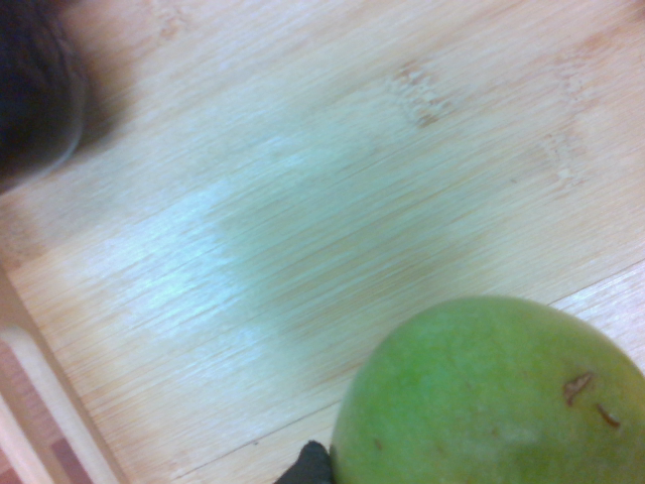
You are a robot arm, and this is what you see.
Looking at this photo, what's the depth of the spot at [291, 246]?
=> Roughly 17.8 cm.
What's the spatial distance between the spot at [318, 337] and the spot at [596, 240]?
=> 8.5 cm
At what distance from the camera does the spot at [318, 337] appear?
=> It's about 18.2 cm away.
How far away does the spot at [206, 444] sit from the point where this was shot?
=> Roughly 18.5 cm.
So is the spot at [51, 205] further from the camera than 25 cm, would you say?
=> no
Compute the depth of the spot at [243, 327] in camera coordinates.
=> About 18.1 cm from the camera.
Guess how far the spot at [596, 240] is from the lens.
=> Its depth is about 17.9 cm.
